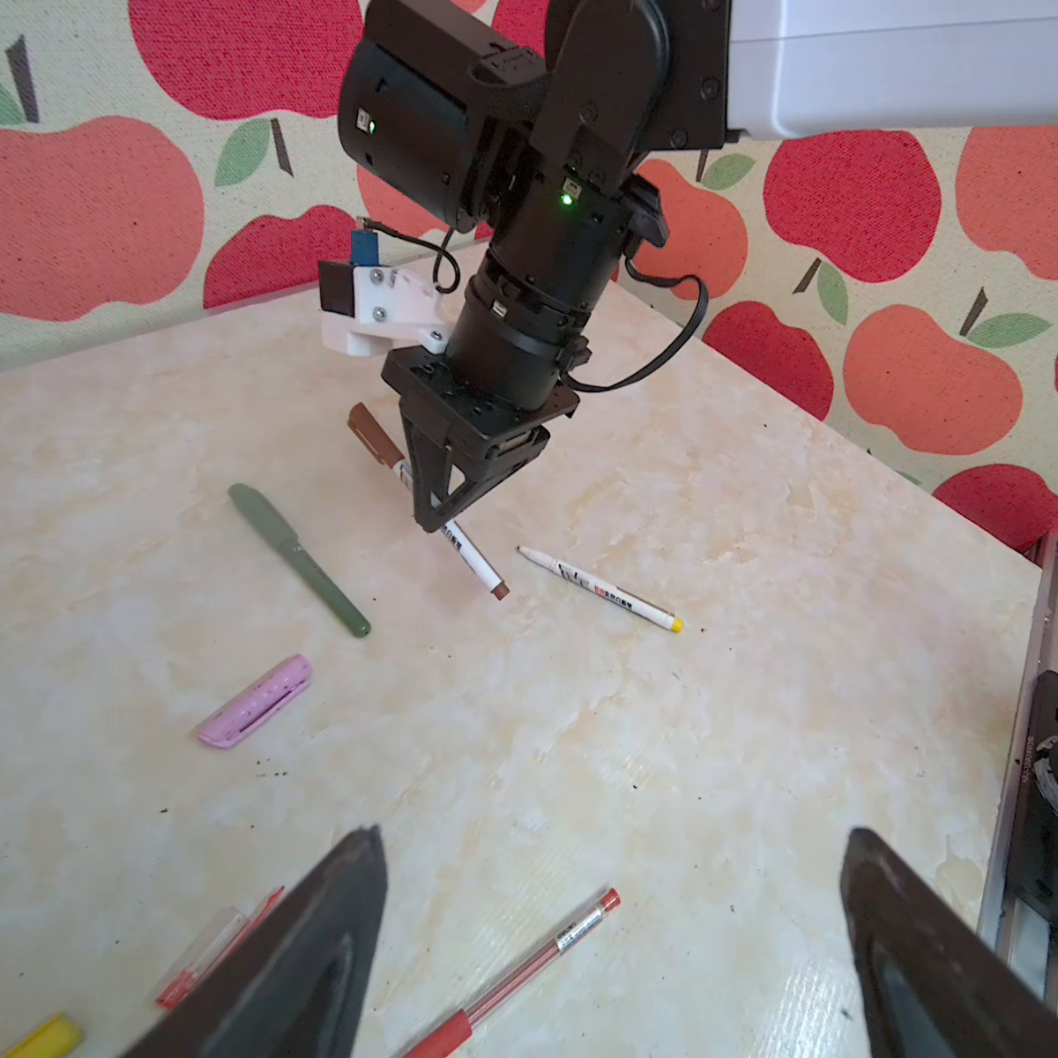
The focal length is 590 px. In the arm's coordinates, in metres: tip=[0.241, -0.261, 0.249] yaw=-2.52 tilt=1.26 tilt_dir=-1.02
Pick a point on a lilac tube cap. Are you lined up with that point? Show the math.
Lilac tube cap: at (255, 702)
Going straight down, the gripper lands at: (482, 1047)
Gap right in the picture ≈ -0.139 m
Gap up in the picture ≈ 0.129 m
Picture right, in the arm's axes = (cos(yaw), sin(yaw)) = (cos(-2.52), sin(-2.52)) = (-0.813, -0.582)
Picture up, in the arm's axes = (-sin(yaw), cos(yaw)) = (0.582, -0.813)
Move = gap right × picture right + gap up × picture up = -0.139 × (-0.813, -0.582) + 0.129 × (0.582, -0.813) = (0.188, -0.024) m
Target = tip + move = (0.241, -0.261) + (0.188, -0.024) = (0.429, -0.285) m
Distance to move = √(0.188² + (-0.024)²) = 0.190 m
Lined up (within 0.02 m)? 0.190 ≥ 0.02, so no
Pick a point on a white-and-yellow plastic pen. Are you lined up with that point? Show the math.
White-and-yellow plastic pen: at (599, 587)
Going straight down, the gripper lands at: (482, 1047)
Gap right in the picture ≈ 0.049 m
Gap up in the picture ≈ 0.240 m
Picture right, in the arm's axes = (cos(yaw), sin(yaw)) = (cos(-2.52), sin(-2.52)) = (-0.813, -0.582)
Picture up, in the arm's axes = (-sin(yaw), cos(yaw)) = (0.582, -0.813)
Move = gap right × picture right + gap up × picture up = 0.049 × (-0.813, -0.582) + 0.240 × (0.582, -0.813) = (0.100, -0.224) m
Target = tip + move = (0.241, -0.261) + (0.100, -0.224) = (0.341, -0.485) m
Distance to move = √(0.100² + (-0.224)²) = 0.245 m
Lined up (within 0.02 m)? 0.245 ≥ 0.02, so no
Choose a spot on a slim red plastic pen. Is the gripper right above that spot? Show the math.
Slim red plastic pen: at (519, 971)
Going straight down, the gripper lands at: (482, 1047)
Gap right in the picture ≈ 0.013 m
Gap up in the picture ≈ 0.025 m
Picture right, in the arm's axes = (cos(yaw), sin(yaw)) = (cos(-2.52), sin(-2.52)) = (-0.813, -0.582)
Picture up, in the arm's axes = (-sin(yaw), cos(yaw)) = (0.582, -0.813)
Move = gap right × picture right + gap up × picture up = 0.013 × (-0.813, -0.582) + 0.025 × (0.582, -0.813) = (0.004, -0.028) m
Target = tip + move = (0.241, -0.261) + (0.004, -0.028) = (0.245, -0.289) m
Distance to move = √(0.004² + (-0.028)²) = 0.028 m
Lined up (within 0.02 m)? 0.028 ≥ 0.02, so no
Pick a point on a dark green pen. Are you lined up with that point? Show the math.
Dark green pen: at (301, 558)
Going straight down, the gripper lands at: (482, 1047)
Gap right in the picture ≈ -0.147 m
Gap up in the picture ≈ 0.221 m
Picture right, in the arm's axes = (cos(yaw), sin(yaw)) = (cos(-2.52), sin(-2.52)) = (-0.813, -0.582)
Picture up, in the arm's axes = (-sin(yaw), cos(yaw)) = (0.582, -0.813)
Move = gap right × picture right + gap up × picture up = -0.147 × (-0.813, -0.582) + 0.221 × (0.582, -0.813) = (0.248, -0.094) m
Target = tip + move = (0.241, -0.261) + (0.248, -0.094) = (0.489, -0.355) m
Distance to move = √(0.248² + (-0.094)²) = 0.265 m
Lined up (within 0.02 m)? 0.265 ≥ 0.02, so no
